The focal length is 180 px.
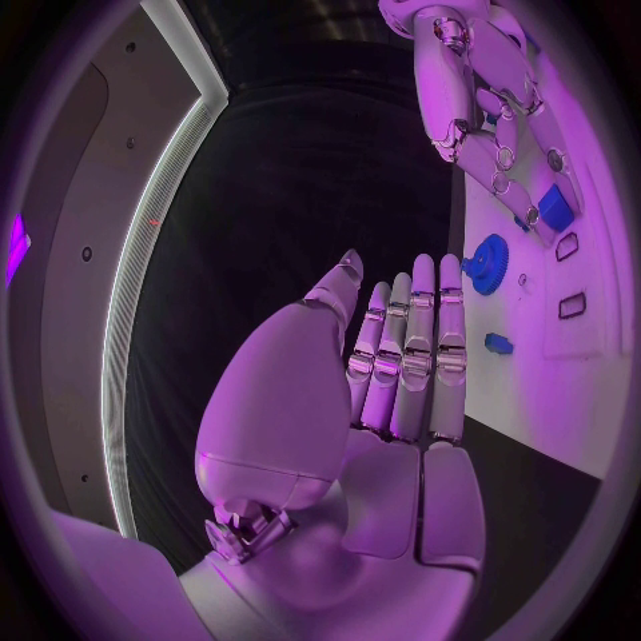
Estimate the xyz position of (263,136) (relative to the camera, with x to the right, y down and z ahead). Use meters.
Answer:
(-0.321, -0.789, 0.751)

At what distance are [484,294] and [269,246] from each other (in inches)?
25.82

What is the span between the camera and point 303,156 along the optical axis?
0.664 meters

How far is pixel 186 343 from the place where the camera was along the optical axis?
689 mm

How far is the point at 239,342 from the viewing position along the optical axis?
63.4 cm

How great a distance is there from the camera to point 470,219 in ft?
0.737

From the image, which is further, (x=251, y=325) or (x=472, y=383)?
(x=251, y=325)

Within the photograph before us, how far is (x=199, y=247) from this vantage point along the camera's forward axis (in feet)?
2.430

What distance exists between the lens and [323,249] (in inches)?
23.45

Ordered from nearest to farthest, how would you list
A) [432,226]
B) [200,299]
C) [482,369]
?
[482,369] < [432,226] < [200,299]

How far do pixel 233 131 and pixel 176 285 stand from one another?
858mm

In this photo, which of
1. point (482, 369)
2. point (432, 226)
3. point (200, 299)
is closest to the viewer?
point (482, 369)

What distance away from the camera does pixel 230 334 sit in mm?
644

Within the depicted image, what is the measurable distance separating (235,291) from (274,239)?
0.727 feet

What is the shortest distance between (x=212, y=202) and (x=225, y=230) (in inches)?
8.52

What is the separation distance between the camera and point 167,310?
0.745 metres

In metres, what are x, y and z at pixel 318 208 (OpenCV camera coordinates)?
(-0.019, -0.326, 0.616)

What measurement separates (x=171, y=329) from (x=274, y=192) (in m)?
0.728

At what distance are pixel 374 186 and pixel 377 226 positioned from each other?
13.9 cm

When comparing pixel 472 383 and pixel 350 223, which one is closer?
pixel 472 383

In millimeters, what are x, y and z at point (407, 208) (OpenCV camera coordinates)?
(300, -318, 559)

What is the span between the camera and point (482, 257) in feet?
0.524

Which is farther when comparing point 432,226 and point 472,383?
point 432,226
